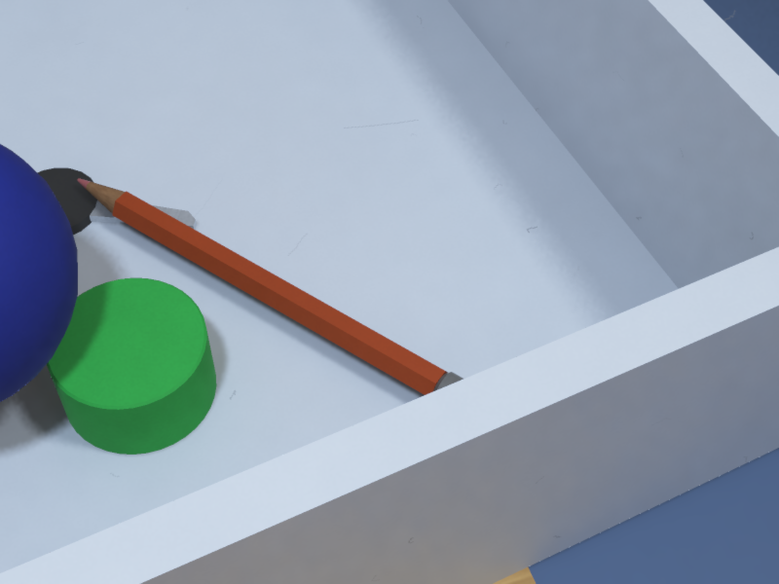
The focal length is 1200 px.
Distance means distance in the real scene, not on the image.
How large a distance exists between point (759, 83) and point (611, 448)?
92 mm

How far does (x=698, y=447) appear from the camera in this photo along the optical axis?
0.908 feet

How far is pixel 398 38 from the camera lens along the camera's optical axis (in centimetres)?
39.2

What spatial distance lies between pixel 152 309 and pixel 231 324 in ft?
0.099

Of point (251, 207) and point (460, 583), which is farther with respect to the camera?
point (251, 207)

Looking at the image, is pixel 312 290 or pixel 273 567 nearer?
pixel 273 567

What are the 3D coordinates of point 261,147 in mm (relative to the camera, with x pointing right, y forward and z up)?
(-39, 362, 44)

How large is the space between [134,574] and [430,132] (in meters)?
0.198

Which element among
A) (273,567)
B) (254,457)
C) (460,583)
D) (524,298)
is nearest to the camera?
(273,567)

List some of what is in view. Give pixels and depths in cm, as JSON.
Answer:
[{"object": "cylinder", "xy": [134, 366], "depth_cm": 28.7}]

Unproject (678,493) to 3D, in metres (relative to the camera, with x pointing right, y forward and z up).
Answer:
(0.071, 0.295, -0.050)

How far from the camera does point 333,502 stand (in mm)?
212

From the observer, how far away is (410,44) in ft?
1.281

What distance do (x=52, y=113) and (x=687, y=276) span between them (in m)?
0.197

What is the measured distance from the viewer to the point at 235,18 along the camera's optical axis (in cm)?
39.8

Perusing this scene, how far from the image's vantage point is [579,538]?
286mm

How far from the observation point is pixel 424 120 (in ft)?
1.212

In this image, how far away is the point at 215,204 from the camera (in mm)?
348
